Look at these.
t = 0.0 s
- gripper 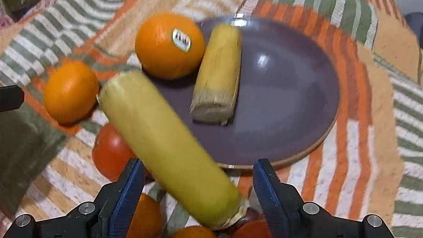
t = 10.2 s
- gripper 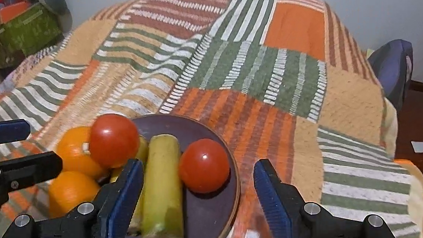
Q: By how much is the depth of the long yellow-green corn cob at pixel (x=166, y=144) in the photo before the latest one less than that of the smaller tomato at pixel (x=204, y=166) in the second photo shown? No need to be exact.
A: 65 millimeters
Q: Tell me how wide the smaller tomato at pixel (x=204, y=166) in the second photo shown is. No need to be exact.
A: around 46 millimeters
